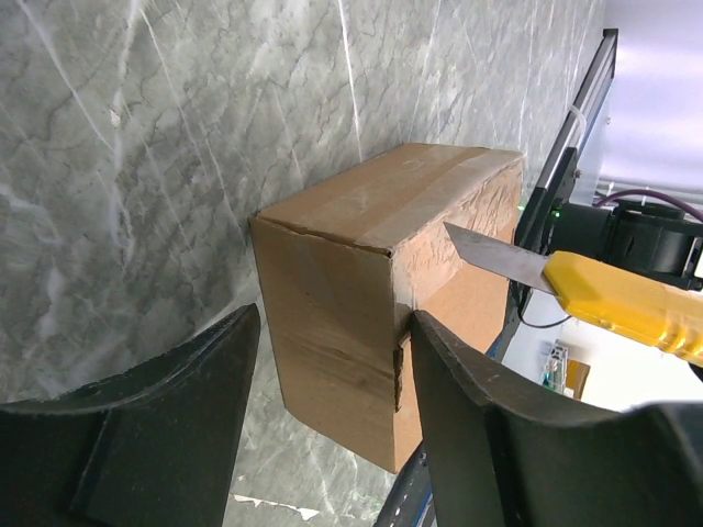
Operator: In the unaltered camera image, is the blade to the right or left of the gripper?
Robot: Right.
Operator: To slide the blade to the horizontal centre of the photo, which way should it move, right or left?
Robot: Left.
